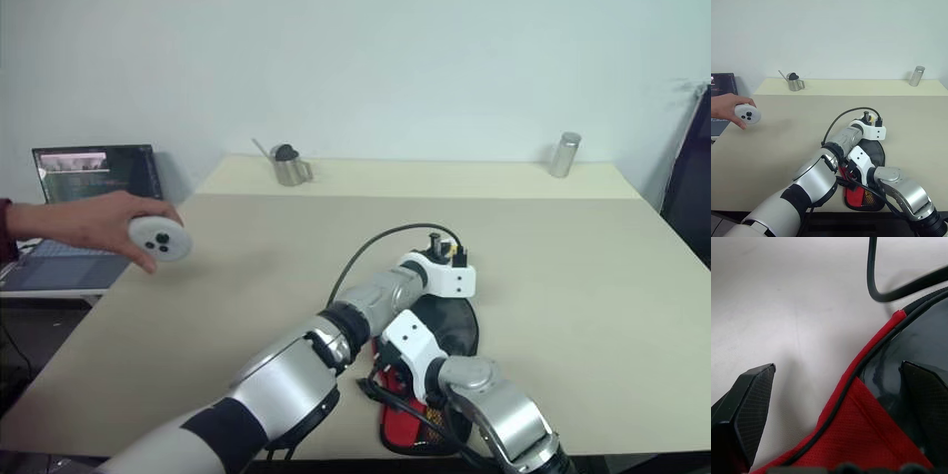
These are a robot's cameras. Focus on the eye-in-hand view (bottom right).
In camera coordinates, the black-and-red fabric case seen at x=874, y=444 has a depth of 9 centimetres.
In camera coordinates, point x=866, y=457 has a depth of 8 centimetres.
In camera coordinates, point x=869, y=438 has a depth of 9 centimetres.
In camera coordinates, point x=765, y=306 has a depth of 15 centimetres.
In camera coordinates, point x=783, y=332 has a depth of 14 centimetres.
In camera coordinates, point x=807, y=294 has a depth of 15 centimetres.
